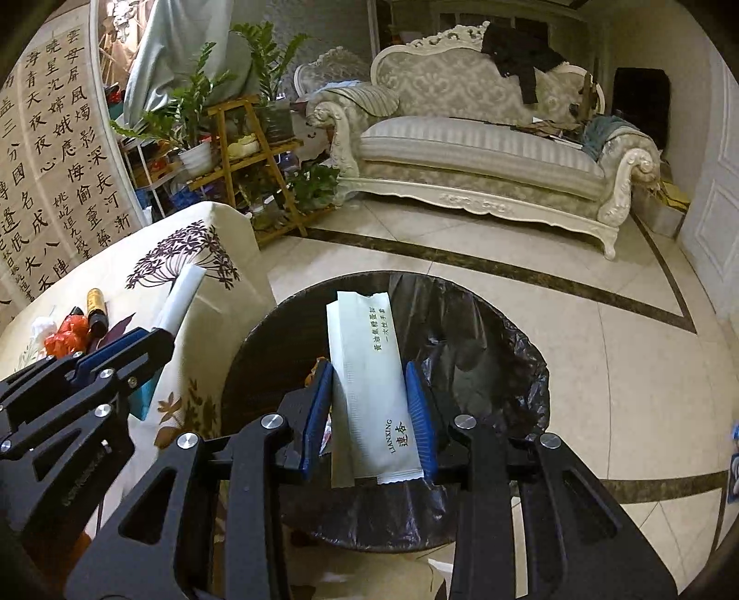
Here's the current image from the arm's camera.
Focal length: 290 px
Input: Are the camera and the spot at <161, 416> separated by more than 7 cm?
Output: yep
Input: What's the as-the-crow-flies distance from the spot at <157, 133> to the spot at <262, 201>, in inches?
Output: about 25.5 in
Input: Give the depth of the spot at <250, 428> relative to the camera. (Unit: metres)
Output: about 0.072 m
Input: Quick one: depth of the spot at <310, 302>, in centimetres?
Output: about 30.6 cm
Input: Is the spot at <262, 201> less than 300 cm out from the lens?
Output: yep
